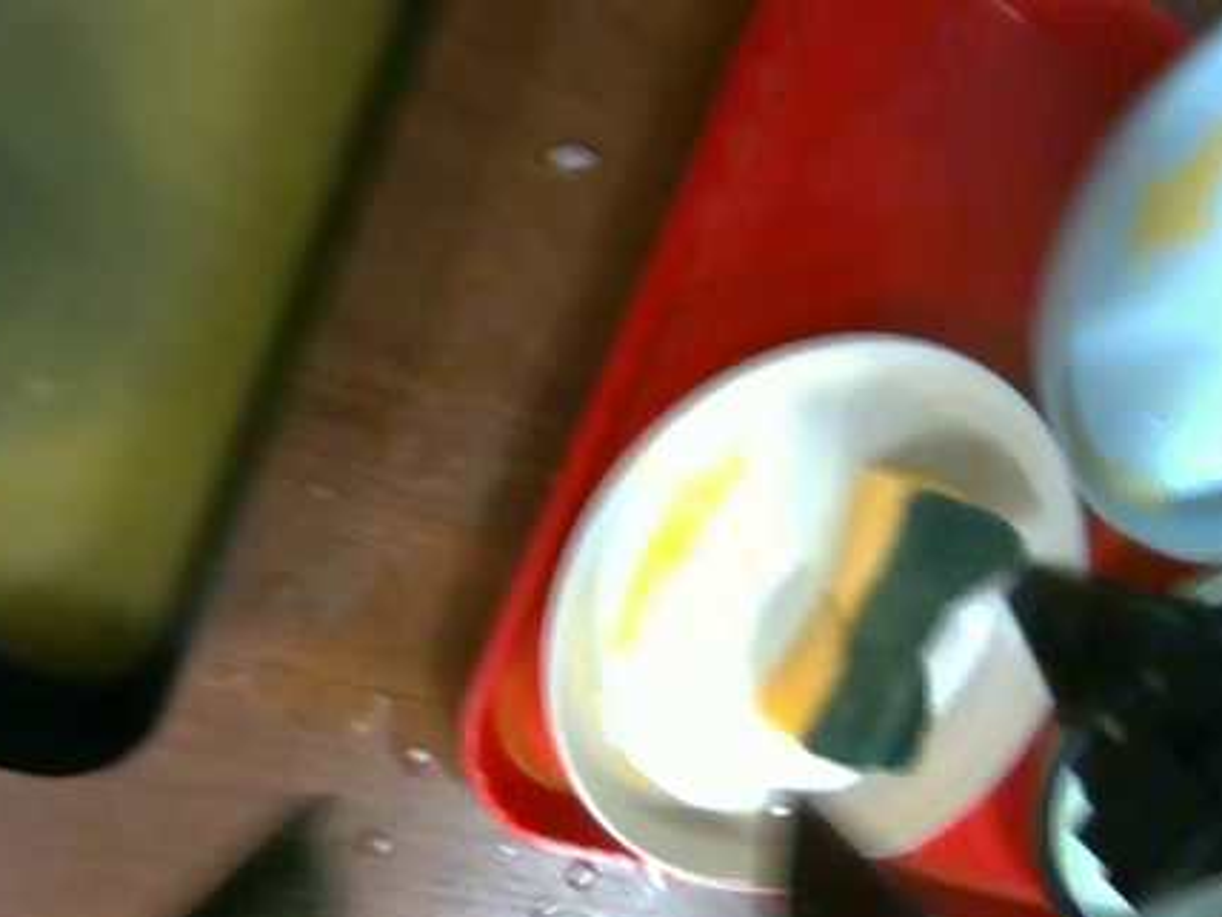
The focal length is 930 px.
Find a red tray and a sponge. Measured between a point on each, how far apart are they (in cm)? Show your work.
Red tray: pixel (915, 115), depth ≈ 27.0 cm
Sponge: pixel (929, 544), depth ≈ 27.8 cm
Difference in the image plane ≈ 12.6 cm
Depth difference = 27.8 - 27.0 = 0.8 cm
Distance = √(difference in the image plane² + depth difference²) = √(12.6² + 0.8²) = 12.6 cm
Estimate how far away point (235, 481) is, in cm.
25.0
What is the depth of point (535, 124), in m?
0.247
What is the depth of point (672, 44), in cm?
24.9
